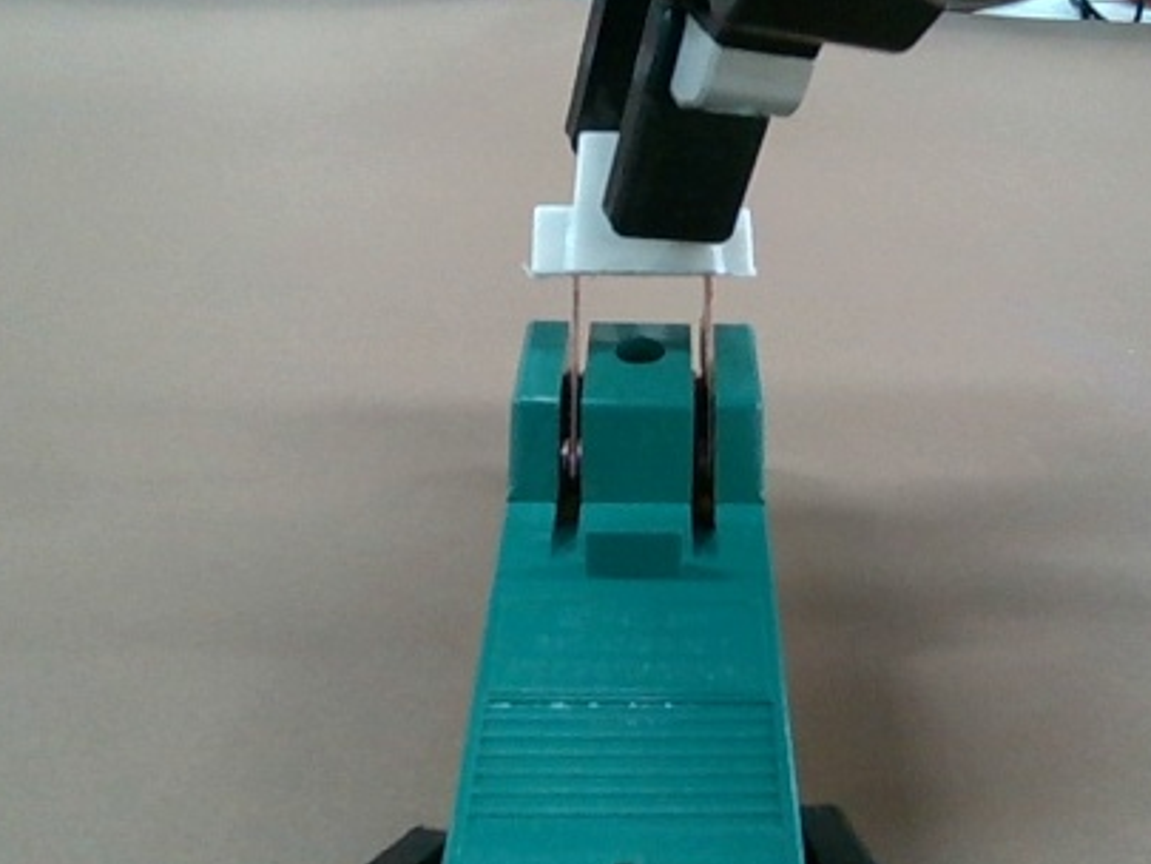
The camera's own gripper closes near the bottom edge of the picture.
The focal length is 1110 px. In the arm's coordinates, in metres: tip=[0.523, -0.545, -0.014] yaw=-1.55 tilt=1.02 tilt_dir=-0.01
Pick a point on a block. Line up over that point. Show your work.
Block: pixel (623, 686)
Spot straight below the gripper: (627, 858)
Gap right in the image ≈ -0.001 m
Gap up in the image ≈ 0.004 m
Image right, in the arm's axes = (cos(yaw), sin(yaw)) = (cos(-1.55), sin(-1.55)) = (0.021, -1.000)
Image up, in the arm's axes = (-sin(yaw), cos(yaw)) = (1.000, 0.021)
Move = gap right * image right + gap up * image up = -0.001 * (0.021, -1.000) + 0.004 * (1.000, 0.021) = (0.004, 0.001) m
New position = tip + move = (0.523, -0.545) + (0.004, 0.001) = (0.527, -0.544) m
Distance to move = sqrt(0.004^2 + 0.001^2) = 0.004 m
Lined up already (within 0.02 m)? 0.004 < 0.02, so yes
